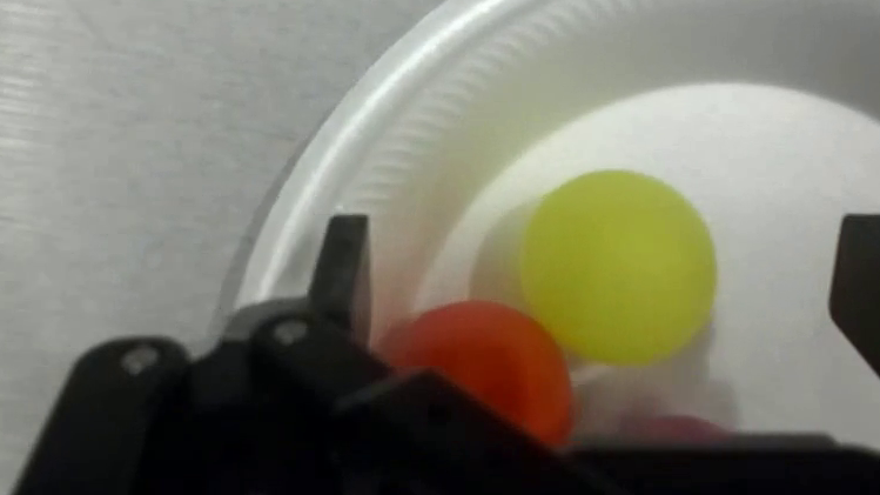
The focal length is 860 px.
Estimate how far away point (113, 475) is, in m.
0.089
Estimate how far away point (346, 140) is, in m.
0.172
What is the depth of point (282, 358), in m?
0.110
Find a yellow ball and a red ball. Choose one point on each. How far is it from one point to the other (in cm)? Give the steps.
Yellow ball: pixel (617, 266), depth ≈ 16.6 cm
Red ball: pixel (498, 366), depth ≈ 16.0 cm
Gap in the image plane ≈ 2.9 cm
Depth gap = 16.6 - 16.0 = 0.6 cm
Distance = √(gap in the image plane² + depth gap²) = √(2.9² + 0.6²) = 3.0 cm
